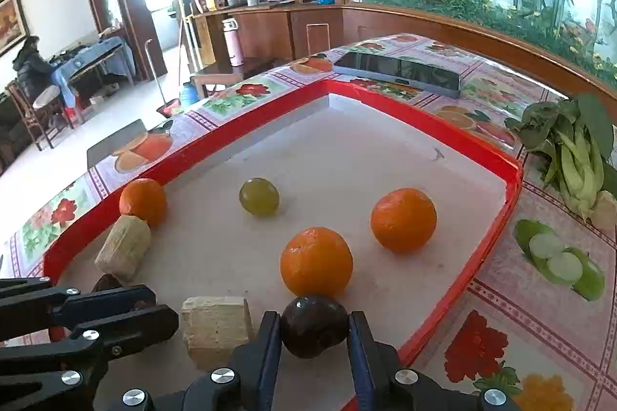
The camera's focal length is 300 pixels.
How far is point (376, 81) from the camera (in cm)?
31.8
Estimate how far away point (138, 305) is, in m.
0.140
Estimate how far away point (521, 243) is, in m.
0.162
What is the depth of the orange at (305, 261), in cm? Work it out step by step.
True size ≈ 3.5 cm
Opposite edges: (279, 261), (352, 262)
Size in pixels = √((352 - 279)² + (262 - 261)²) = 73 px
Distance from the camera = focal length · true size / size in pixels = 300 · 3.5 / 73 = 14.4 cm
